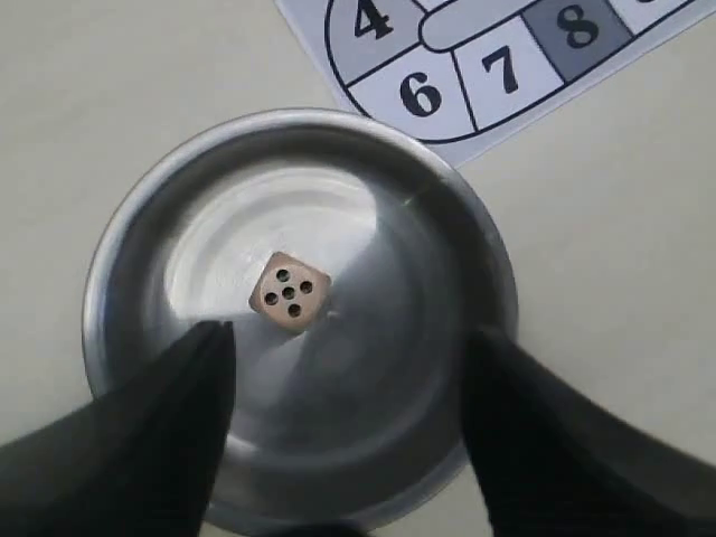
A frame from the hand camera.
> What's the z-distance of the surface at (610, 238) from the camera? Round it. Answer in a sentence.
From the viewpoint of this photo, the surface at (610, 238) is 11 in away.
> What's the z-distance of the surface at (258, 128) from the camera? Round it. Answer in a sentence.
From the viewpoint of this photo, the surface at (258, 128) is 9 in away.
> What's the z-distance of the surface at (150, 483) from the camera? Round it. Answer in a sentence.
From the viewpoint of this photo, the surface at (150, 483) is 3 in away.
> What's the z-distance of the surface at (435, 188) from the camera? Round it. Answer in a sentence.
From the viewpoint of this photo, the surface at (435, 188) is 10 in away.
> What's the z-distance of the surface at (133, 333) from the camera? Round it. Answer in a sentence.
From the viewpoint of this photo, the surface at (133, 333) is 10 in away.
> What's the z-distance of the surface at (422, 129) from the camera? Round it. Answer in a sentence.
From the viewpoint of this photo, the surface at (422, 129) is 11 in away.
